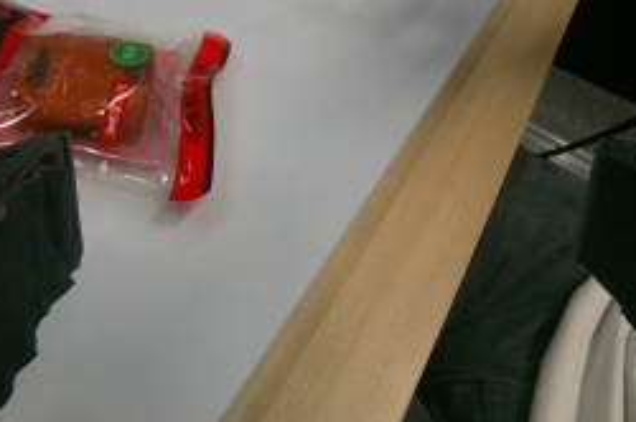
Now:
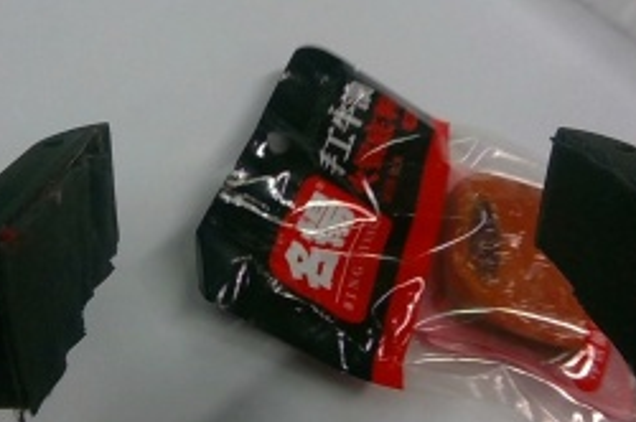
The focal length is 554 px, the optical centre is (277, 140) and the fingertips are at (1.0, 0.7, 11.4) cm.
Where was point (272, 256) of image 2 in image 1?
out of view
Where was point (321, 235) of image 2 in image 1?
out of view
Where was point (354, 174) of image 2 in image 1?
out of view
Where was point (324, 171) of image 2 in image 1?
out of view
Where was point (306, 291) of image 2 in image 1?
out of view
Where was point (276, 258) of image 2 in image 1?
out of view
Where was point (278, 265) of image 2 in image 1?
out of view
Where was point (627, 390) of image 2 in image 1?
[161, 141]
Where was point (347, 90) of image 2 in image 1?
out of view
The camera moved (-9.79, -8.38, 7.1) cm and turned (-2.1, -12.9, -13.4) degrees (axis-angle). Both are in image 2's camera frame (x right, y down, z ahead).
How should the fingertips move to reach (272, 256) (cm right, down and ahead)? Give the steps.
Same point in image 1: out of view, so can't triangulate
Estimated depth ≈ 15.6 cm
Right of the camera = (x − centre x) × depth / focal length = (272 − 277) × 15.6 / 554 = -0.1 cm
Down from the camera = (y − centre y) × depth / focal length = (256 − 140) × 15.6 / 554 = 3.3 cm
Offset = (right, down, depth) − fingertips = (-0.1, 3.3, 15.6) − (1.0, 0.7, 11.4) = (-1.1, 2.6, 4.2) cm
Between the fingers? no
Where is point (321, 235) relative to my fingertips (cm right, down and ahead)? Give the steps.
Same point in image 1: out of view, so can't triangulate
Estimated depth ≈ 16.7 cm
Right of the camera = (x − centre x) × depth / focal length = (321 − 277) × 16.7 / 554 = 1.3 cm
Down from the camera = (y − centre y) × depth / focal length = (235 − 140) × 16.7 / 554 = 2.9 cm
Offset = (right, down, depth) − fingertips = (1.3, 2.9, 16.7) − (1.0, 0.7, 11.4) = (0.3, 2.2, 5.3) cm
Between the fingers? no
